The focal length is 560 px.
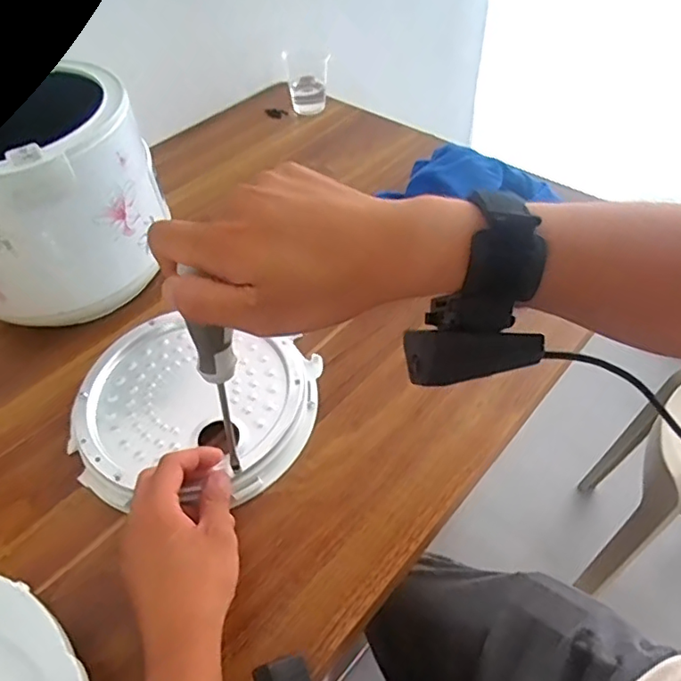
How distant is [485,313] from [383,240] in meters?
0.07

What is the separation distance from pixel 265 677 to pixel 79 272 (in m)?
0.36

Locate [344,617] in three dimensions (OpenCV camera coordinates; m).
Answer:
(0.003, 0.180, 0.362)

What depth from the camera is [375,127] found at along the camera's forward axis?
808 mm

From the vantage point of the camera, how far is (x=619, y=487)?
1.16m

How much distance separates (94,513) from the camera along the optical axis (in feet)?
1.38

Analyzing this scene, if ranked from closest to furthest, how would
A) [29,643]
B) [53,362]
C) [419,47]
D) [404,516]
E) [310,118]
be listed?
[29,643]
[404,516]
[53,362]
[310,118]
[419,47]

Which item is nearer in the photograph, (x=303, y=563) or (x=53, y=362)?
(x=303, y=563)

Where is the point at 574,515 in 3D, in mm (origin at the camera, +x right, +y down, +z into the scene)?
(499, 374, 1190)

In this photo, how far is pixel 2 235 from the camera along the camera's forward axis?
0.44m

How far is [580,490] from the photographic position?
1185mm

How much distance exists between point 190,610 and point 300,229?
0.22m

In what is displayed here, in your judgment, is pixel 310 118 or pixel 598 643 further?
pixel 310 118

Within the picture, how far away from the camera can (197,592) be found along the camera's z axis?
323mm

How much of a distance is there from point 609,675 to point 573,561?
0.80m

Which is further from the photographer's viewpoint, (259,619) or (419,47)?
(419,47)

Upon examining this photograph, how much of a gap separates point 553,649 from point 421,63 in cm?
145.2

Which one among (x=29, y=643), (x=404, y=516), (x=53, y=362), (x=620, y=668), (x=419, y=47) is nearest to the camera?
(x=29, y=643)

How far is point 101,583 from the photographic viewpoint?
1.273 ft

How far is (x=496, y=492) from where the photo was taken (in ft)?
4.02

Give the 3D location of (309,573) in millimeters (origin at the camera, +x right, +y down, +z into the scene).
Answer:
(-21, 159, 381)

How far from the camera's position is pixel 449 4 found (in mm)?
1364

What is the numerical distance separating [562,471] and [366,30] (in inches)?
47.00
